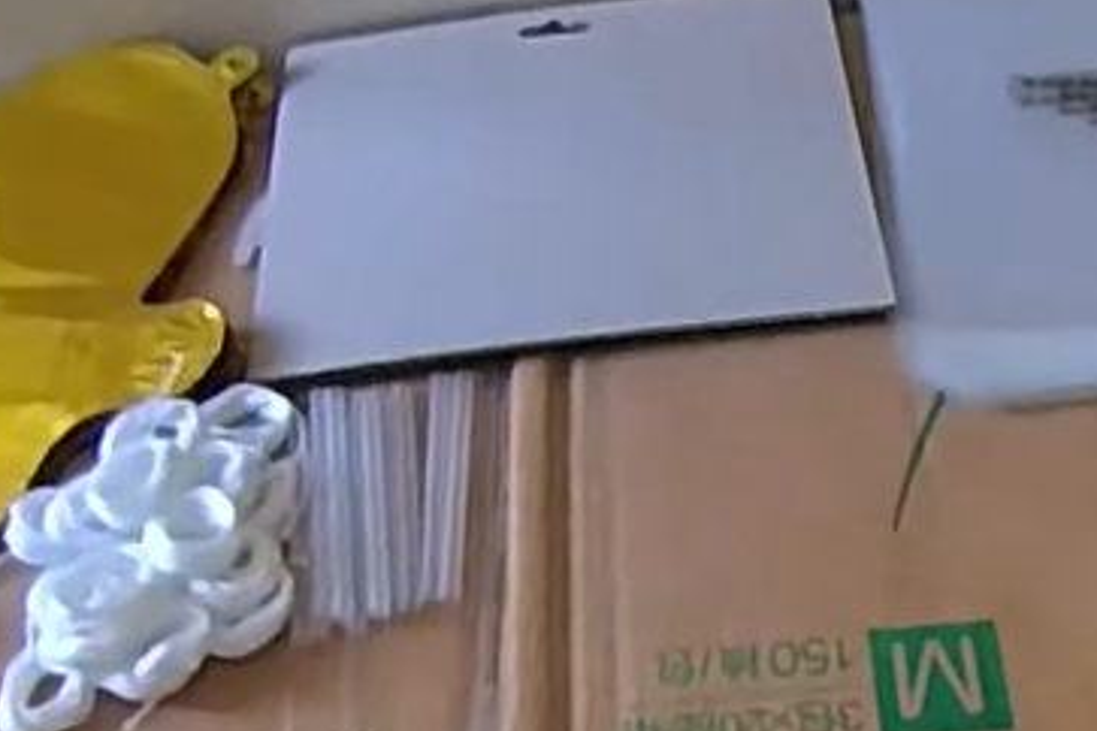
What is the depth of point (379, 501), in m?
0.49
